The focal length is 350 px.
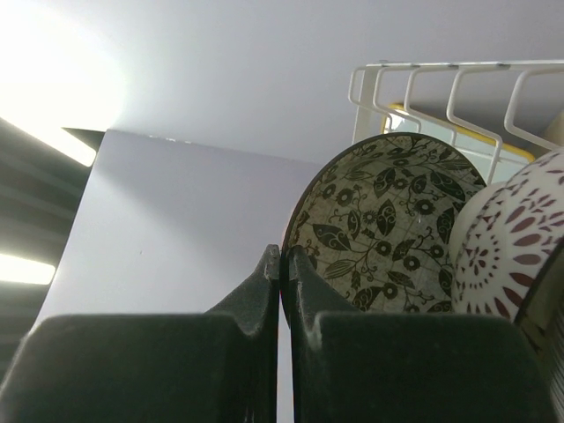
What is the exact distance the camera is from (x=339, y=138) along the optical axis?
630 millimetres

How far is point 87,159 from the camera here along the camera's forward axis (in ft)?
7.021

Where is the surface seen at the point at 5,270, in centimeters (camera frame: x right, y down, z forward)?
(-144.4, 27.6, 174.8)

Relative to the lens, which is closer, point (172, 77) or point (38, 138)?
point (172, 77)

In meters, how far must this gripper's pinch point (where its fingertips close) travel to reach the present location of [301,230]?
0.016

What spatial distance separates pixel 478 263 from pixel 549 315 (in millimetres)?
24

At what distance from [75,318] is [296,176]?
733mm

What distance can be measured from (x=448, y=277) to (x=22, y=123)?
7.097 feet

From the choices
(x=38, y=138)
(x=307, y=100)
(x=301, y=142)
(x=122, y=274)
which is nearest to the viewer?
(x=307, y=100)

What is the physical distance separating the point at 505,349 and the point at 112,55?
2.157 feet

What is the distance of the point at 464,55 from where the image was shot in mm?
375

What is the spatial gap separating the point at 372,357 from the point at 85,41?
25.92 inches

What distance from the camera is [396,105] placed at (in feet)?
1.584

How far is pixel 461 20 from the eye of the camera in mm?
334

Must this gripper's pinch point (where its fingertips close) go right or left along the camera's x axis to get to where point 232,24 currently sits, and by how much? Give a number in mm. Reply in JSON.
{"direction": "left", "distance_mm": 68}

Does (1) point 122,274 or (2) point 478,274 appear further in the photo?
(1) point 122,274

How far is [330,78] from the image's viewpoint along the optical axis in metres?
0.476

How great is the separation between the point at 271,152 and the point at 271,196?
9.9 cm

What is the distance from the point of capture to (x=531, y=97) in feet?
1.282

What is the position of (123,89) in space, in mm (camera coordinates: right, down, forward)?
(-313, -242, 654)

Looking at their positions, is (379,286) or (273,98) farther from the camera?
(273,98)

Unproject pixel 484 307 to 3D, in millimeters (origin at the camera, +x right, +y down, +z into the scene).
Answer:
(58, 27, 101)

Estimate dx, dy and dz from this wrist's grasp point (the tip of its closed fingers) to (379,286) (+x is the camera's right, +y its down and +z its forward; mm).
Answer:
(49, 21, 30)

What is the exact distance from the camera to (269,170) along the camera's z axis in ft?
2.549

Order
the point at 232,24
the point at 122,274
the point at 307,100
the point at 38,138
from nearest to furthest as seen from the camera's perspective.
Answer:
the point at 232,24 < the point at 307,100 < the point at 122,274 < the point at 38,138

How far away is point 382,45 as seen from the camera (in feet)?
1.288

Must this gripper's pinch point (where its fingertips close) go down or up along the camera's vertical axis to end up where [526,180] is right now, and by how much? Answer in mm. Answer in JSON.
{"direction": "up", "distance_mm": 27}
